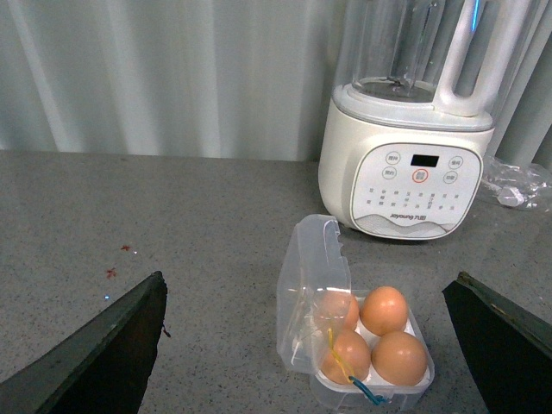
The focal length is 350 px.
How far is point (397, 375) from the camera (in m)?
0.274
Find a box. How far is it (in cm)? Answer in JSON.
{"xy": [315, 269], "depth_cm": 23.1}
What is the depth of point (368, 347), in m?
0.307
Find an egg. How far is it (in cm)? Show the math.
Position in the image: (399, 357)
Opposite edges: (389, 381), (412, 335)
Apparent size = √((412 − 389)² + (381 − 335)²) = 51 px
Actual size ≈ 4.2 cm
Distance = focal length × actual size ÷ apparent size = 350 × 4.2 ÷ 51 = 28.8 cm
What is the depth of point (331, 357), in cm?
27.1
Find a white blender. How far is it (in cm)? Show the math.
Position in the image: (423, 66)
Opposite edges: (332, 97), (493, 125)
Apparent size = √((493 − 332)² + (125 − 97)²) = 163 px
Actual size ≈ 20.1 cm
Distance = focal length × actual size ÷ apparent size = 350 × 20.1 ÷ 163 = 43.2 cm
